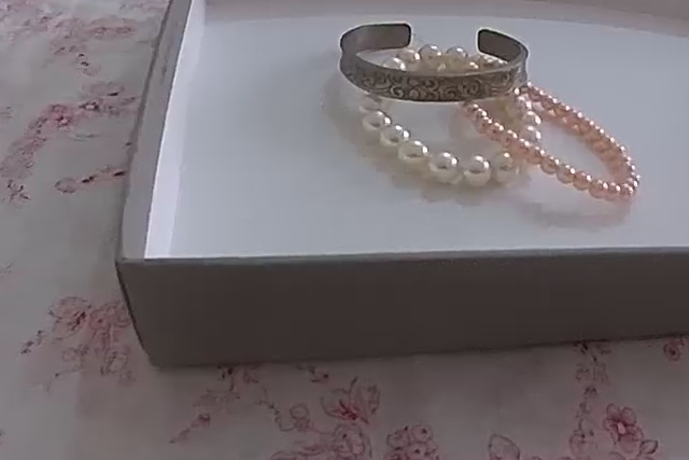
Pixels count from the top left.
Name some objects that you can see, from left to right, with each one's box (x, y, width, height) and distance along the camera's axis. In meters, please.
1. silver bangle: [340, 24, 186, 79]; 0.201 m
2. white pearl bracelet: [358, 94, 161, 95]; 0.186 m
3. pink pearl bracelet: [464, 84, 175, 117]; 0.200 m

